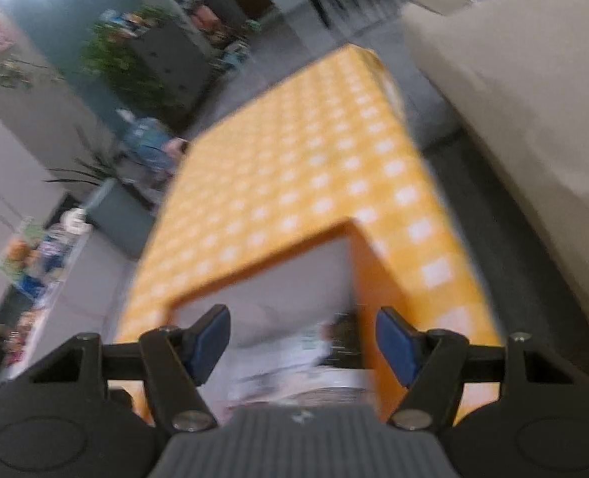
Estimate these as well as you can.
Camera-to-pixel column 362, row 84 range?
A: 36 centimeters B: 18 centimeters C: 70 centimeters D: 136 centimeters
C: 70 centimeters

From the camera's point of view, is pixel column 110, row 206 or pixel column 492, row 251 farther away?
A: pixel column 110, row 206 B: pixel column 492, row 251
A: pixel column 110, row 206

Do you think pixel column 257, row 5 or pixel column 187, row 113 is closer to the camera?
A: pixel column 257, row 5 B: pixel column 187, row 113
B: pixel column 187, row 113

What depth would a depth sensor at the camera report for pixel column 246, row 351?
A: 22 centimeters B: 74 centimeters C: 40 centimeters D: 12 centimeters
C: 40 centimeters

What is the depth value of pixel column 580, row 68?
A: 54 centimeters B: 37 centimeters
B: 37 centimeters

